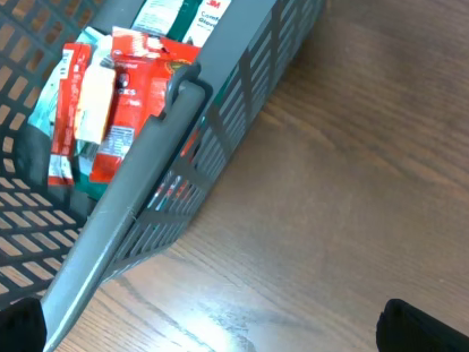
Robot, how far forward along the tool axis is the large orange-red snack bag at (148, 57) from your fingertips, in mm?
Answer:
336 mm.
